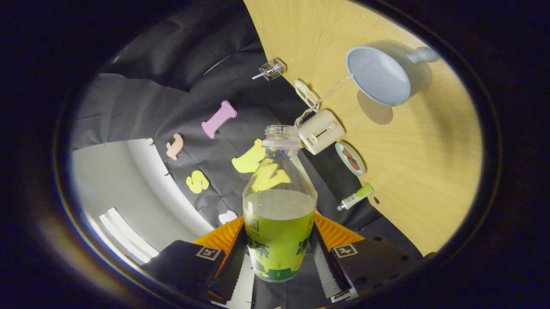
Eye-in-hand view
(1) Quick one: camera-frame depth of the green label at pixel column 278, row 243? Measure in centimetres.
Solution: 9
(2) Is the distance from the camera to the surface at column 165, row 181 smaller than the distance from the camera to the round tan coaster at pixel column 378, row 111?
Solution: No
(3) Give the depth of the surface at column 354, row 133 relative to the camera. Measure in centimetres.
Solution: 45
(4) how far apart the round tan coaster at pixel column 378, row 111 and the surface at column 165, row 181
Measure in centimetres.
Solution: 186
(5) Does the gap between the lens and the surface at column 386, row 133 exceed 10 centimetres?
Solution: Yes
